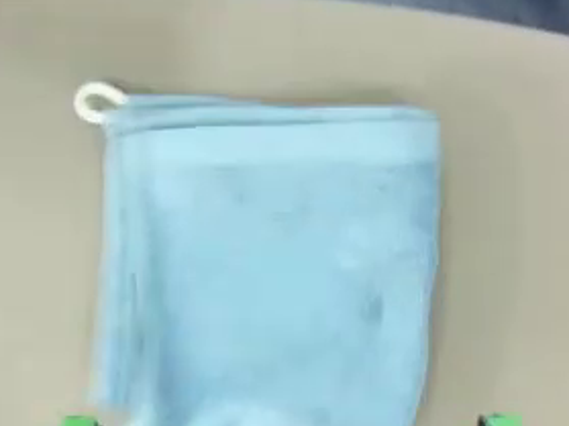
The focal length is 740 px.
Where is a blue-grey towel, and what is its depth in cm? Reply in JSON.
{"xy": [274, 282], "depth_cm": 36.9}
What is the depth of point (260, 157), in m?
0.369
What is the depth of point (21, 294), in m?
0.408
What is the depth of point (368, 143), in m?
0.354
